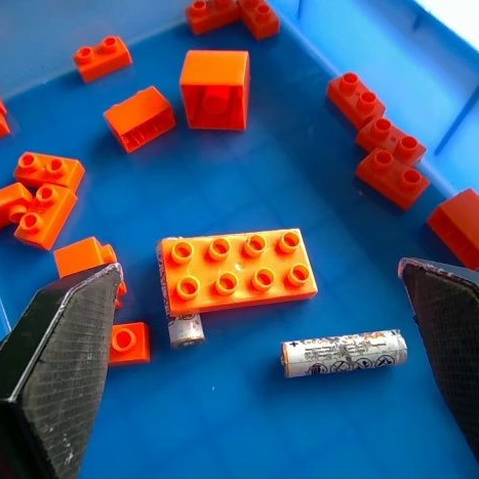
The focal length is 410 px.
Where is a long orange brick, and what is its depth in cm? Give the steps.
Location: (235, 269)
Endpoints: (162, 281), (308, 256)
Size in the image = √((308 − 162)² + (281 − 256)²) = 148 px
True size ≈ 6.2 cm
Depth = focal length × true size ÷ size in the image = 410 × 6.2 ÷ 148 = 17.2 cm
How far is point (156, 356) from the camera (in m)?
0.168
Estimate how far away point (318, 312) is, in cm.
17.3
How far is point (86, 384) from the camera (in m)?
0.078
